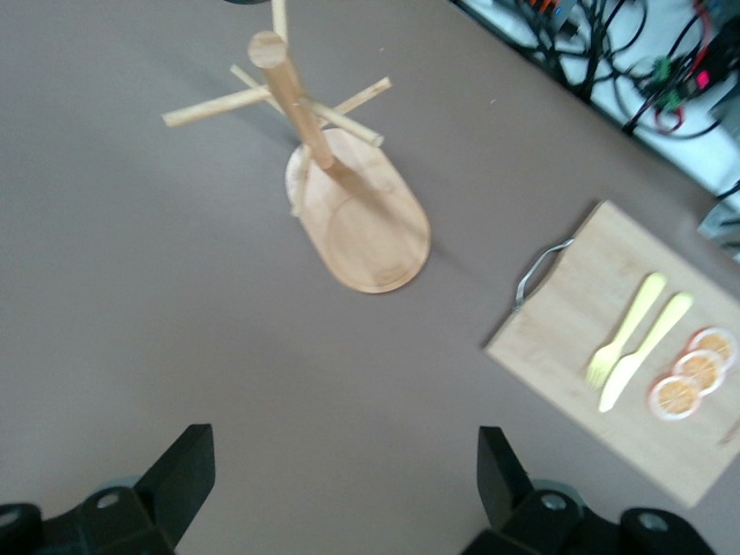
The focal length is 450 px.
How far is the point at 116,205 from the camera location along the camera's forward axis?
1.891 feet

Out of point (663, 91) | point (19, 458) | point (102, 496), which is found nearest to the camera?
point (102, 496)

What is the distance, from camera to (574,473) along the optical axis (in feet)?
1.894

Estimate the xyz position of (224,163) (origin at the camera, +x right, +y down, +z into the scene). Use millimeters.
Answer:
(-191, -153, 573)

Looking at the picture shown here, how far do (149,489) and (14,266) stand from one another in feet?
2.052

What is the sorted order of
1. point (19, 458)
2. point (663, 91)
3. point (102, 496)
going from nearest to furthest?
point (102, 496) → point (663, 91) → point (19, 458)

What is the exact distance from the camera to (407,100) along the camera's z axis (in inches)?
22.35

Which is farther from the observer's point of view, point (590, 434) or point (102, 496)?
point (590, 434)

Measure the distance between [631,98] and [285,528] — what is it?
2.350ft

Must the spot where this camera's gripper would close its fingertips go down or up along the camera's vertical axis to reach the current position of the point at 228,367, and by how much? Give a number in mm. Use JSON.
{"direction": "down", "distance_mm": 48}

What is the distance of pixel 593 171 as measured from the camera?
22.24 inches

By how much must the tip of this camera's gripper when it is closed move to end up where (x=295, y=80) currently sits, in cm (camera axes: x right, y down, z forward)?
(-4.5, -20.6, 15.3)

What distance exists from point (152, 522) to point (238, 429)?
513 millimetres

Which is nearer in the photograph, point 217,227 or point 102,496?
point 102,496

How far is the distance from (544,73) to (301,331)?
1.477 feet

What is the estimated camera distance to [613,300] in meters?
0.553

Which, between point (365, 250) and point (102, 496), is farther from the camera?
point (365, 250)

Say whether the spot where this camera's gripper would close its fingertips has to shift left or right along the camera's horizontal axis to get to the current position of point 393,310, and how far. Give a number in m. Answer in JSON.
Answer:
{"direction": "right", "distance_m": 0.036}

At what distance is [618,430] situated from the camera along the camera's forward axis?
0.560 m

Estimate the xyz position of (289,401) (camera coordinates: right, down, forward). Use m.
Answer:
(-0.109, 0.155, 0.580)

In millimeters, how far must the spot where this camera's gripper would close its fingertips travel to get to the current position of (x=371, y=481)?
462

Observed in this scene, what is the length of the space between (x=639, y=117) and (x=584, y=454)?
0.440 m

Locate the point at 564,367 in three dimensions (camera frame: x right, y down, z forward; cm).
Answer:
(23.9, 10.6, 55.9)

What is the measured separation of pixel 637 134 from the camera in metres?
0.572

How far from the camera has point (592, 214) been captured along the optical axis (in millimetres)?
552

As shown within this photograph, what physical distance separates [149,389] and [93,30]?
0.468 m

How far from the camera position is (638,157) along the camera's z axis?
563 millimetres
